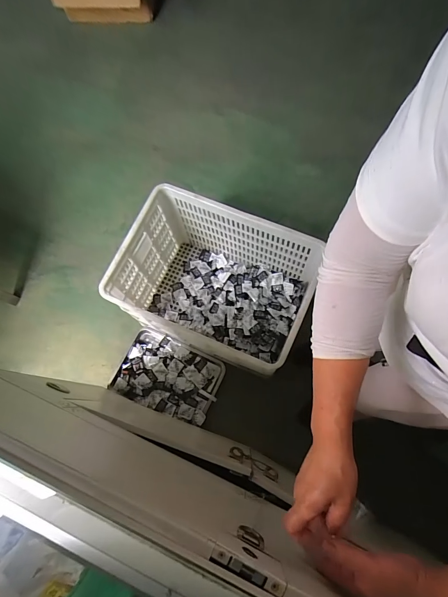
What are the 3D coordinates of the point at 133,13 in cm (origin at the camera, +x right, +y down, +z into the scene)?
(-44.4, -139.4, 176.5)

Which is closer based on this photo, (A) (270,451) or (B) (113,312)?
(A) (270,451)

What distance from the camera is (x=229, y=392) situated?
3.794ft

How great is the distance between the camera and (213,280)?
1.31m

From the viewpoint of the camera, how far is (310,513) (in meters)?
0.30

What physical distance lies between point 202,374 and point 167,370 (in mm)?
136

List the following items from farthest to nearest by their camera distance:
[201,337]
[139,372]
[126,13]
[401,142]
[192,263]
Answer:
[126,13]
[192,263]
[139,372]
[201,337]
[401,142]

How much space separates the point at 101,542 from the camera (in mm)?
280

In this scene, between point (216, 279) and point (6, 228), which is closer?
point (216, 279)

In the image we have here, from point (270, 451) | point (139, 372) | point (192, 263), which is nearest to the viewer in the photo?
point (270, 451)

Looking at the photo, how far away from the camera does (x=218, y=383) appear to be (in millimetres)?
1180

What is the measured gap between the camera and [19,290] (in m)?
1.39

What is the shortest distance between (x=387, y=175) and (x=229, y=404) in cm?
102.9

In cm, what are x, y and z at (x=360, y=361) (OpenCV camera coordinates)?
(14.4, 6.7, 31.8)

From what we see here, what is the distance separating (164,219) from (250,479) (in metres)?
0.91

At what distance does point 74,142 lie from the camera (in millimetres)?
1563

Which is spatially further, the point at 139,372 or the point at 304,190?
the point at 304,190

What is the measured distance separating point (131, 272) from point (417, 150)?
3.265 ft

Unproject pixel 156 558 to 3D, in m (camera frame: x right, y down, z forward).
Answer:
(-0.062, 0.241, 0.268)

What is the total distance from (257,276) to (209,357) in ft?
1.20

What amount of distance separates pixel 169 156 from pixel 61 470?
1.55 metres

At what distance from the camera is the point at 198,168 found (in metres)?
1.43

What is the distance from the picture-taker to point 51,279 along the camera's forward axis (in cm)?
141.5
